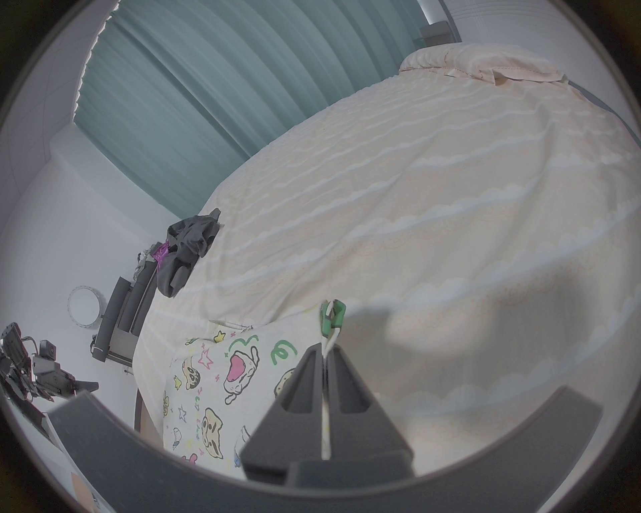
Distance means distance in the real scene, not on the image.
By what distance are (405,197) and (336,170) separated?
0.153m

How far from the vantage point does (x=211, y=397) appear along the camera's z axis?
0.371 feet

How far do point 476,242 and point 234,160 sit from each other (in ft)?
6.011

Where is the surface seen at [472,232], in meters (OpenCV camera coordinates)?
(0.123, -0.020, 0.111)

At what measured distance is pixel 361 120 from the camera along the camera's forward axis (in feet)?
1.219

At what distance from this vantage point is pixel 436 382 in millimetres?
80

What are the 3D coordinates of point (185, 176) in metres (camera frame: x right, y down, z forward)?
(-1.513, -0.897, 1.530)

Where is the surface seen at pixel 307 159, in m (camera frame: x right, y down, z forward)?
(-0.030, -0.238, 0.389)

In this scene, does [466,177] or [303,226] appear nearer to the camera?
[466,177]

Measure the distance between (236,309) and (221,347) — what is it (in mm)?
107

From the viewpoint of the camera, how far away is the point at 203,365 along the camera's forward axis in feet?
0.421

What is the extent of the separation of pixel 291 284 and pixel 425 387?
15.6 cm

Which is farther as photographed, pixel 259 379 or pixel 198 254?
pixel 198 254

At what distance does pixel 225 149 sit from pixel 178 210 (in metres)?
1.289

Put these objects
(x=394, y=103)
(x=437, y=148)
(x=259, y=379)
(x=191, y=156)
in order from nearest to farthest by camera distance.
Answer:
(x=259, y=379)
(x=437, y=148)
(x=394, y=103)
(x=191, y=156)

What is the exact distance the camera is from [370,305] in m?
0.132

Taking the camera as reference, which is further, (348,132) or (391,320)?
(348,132)

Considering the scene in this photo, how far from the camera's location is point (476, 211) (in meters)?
0.116

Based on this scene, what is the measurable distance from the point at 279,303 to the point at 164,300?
659 millimetres

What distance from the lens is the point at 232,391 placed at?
105mm

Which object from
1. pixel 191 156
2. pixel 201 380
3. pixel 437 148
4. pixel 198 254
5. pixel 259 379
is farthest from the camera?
pixel 191 156

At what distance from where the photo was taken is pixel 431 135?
7.70 inches

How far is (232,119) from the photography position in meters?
1.080
